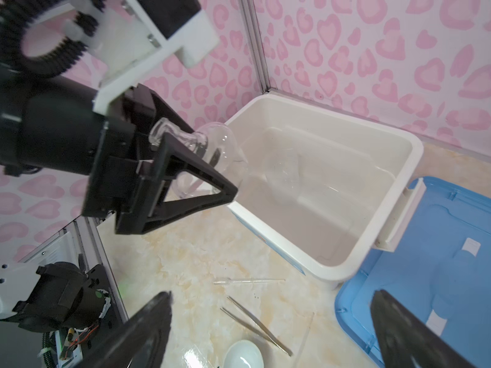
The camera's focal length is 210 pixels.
On a round trip from its current spot to the blue lid and back, does the gripper's return leg head left in the camera view?
A. no
B. yes
B
Splitting the photo into two halves along a vertical line through the gripper, is the blue lid missing from the right or left part?
A. right
B. left
B
For the white bin located at (359, 157) to come late in a sideways sweep across the picture, which side should the sweep start on, left or right?
A. right
B. left
B
